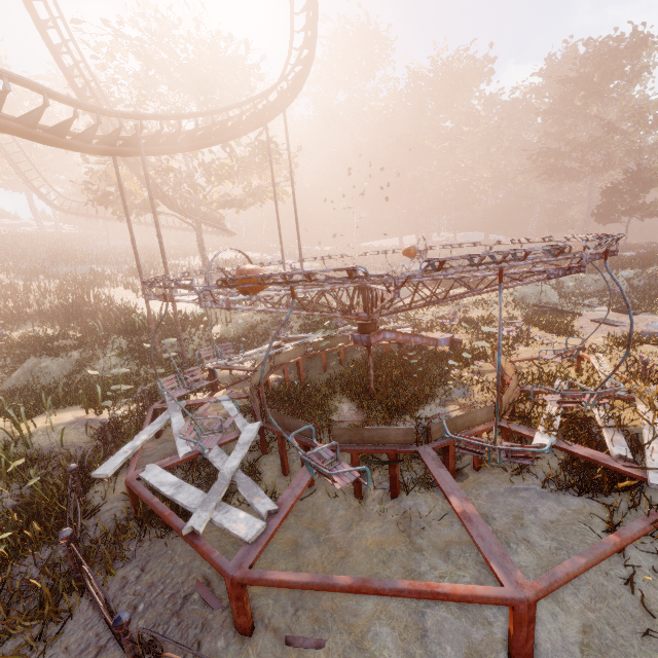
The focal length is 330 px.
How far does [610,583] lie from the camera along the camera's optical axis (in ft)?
13.5

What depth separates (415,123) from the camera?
198 feet

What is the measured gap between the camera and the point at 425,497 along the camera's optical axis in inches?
240

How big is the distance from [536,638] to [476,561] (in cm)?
96

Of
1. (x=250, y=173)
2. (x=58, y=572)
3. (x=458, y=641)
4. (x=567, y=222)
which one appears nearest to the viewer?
(x=458, y=641)

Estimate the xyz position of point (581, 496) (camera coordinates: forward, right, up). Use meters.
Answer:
(5.33, 4.09, -2.71)

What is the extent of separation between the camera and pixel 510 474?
5953 mm

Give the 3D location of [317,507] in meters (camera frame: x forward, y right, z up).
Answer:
(6.40, -0.23, -3.47)

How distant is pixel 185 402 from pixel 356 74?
2797 inches

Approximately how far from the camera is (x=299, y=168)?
5759 cm

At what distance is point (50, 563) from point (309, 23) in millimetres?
23437

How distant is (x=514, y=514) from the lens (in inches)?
204

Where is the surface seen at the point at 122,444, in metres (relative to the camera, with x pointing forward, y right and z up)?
(8.75, -5.48, -3.08)

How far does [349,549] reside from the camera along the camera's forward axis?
208 inches

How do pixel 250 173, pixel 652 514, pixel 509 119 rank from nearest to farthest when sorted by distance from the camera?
pixel 652 514 → pixel 250 173 → pixel 509 119

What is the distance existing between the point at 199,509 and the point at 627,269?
29980 millimetres

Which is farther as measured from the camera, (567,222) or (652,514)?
(567,222)

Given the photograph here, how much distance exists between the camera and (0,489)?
7.18m

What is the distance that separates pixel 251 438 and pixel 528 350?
10513 mm

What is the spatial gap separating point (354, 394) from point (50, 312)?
22.7 meters

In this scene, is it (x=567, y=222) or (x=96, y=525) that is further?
(x=567, y=222)

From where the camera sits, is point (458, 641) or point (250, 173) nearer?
point (458, 641)

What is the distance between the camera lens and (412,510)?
19.1 ft
